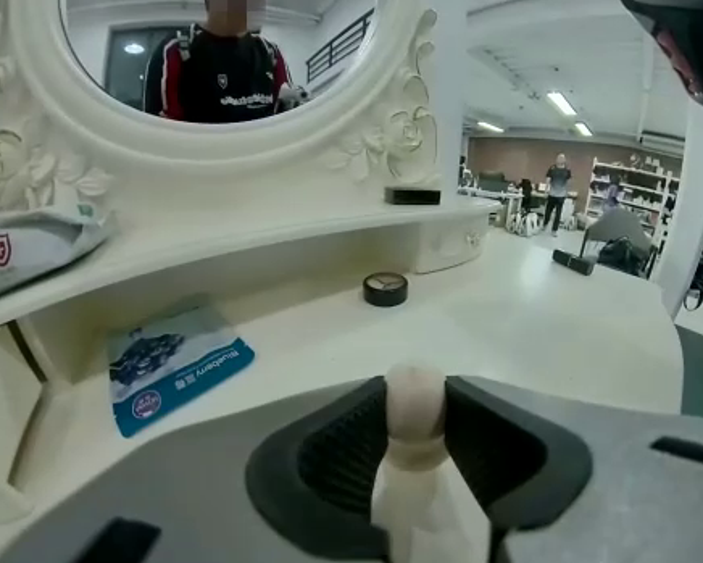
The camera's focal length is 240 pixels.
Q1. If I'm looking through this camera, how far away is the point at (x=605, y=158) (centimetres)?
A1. Close to 272 centimetres.

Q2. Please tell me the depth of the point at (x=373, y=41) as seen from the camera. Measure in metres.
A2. 0.26 metres or so.

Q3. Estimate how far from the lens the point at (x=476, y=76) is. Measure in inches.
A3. Maybe 99 inches.

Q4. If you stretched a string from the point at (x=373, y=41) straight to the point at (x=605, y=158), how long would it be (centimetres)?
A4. Estimated: 572 centimetres.

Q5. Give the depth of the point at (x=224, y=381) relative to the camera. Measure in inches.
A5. 7 inches from the camera.

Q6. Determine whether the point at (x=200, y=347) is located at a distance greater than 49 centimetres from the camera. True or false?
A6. False

